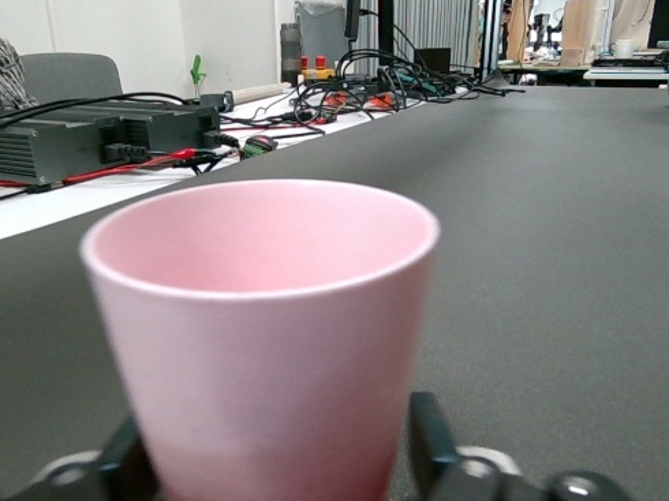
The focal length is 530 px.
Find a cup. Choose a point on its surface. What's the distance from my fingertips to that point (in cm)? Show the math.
Where the fingertips would meet: pixel (292, 437), depth ≈ 16.4 cm
Cup: pixel (261, 303), depth ≈ 8.7 cm
Ahead = object depth − fingertip depth = 8.7 − 16.4 = -7.7 cm
Right of the fingertips ≈ 0.0 cm
Down from the fingertips ≈ -5.1 cm
Total distance = √(ahead² + right² + down²) = √((-7.7)² + 0.0² + (-5.1)²) = 9.2 cm
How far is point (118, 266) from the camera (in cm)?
11.6
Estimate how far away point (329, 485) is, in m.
0.11
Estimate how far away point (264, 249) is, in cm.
14.7
